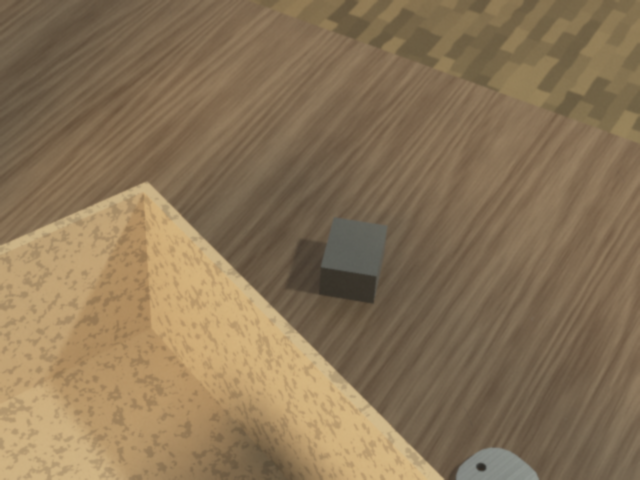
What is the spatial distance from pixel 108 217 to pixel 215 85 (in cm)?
18.9

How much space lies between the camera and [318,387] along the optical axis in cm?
42.3

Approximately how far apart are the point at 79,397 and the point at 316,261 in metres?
0.120

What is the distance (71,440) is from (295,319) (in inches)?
4.12

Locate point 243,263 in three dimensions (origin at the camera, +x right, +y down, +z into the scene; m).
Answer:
(-0.032, 0.010, 0.557)

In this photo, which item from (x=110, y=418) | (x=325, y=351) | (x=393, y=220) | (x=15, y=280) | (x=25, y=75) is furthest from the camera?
(x=25, y=75)

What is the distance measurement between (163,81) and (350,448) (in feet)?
0.916

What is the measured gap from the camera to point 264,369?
0.452 metres

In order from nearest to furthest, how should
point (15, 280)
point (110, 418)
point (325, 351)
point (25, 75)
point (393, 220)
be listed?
1. point (15, 280)
2. point (110, 418)
3. point (325, 351)
4. point (393, 220)
5. point (25, 75)

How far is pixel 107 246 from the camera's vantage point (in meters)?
0.479

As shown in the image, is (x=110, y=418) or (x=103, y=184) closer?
(x=110, y=418)

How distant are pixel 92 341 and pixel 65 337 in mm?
14

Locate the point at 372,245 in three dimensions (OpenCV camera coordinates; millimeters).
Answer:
(22, 2, 545)

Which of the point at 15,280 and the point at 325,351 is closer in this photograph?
the point at 15,280

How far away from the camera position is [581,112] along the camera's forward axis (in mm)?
1872

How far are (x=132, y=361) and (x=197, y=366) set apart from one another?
0.028m

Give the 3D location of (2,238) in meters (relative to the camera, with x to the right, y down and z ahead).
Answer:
(-0.134, -0.001, 0.561)

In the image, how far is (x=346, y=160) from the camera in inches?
23.97

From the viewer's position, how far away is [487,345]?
1.738 ft

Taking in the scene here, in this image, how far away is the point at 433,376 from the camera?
51.7cm

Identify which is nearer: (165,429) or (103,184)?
(165,429)

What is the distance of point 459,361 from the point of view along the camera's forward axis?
52.3 centimetres

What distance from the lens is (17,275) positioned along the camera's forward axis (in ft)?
1.505
